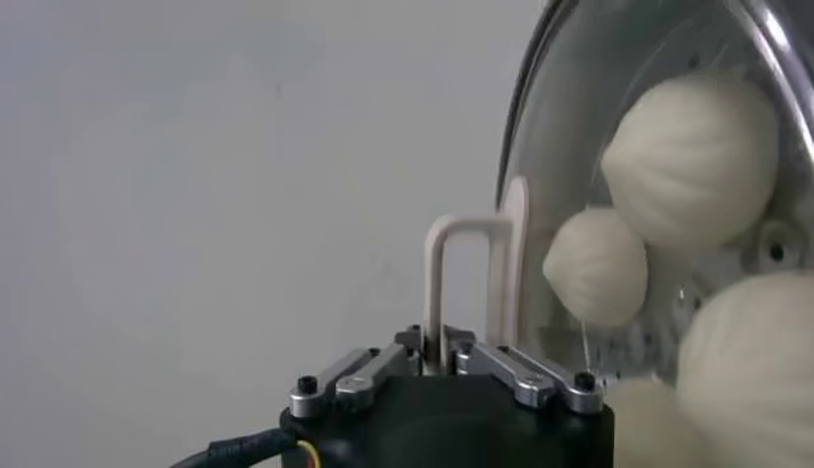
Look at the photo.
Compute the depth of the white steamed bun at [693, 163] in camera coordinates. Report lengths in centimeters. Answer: approximately 16.6 cm
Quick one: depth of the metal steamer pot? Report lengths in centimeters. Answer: approximately 24.1 cm
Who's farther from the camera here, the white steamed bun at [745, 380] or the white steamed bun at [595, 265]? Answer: the white steamed bun at [595, 265]
